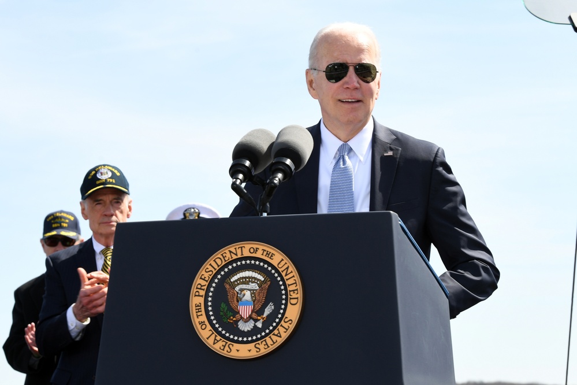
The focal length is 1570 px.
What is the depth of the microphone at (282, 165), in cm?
469.5
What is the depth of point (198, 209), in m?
10.898
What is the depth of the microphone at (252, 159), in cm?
487.9
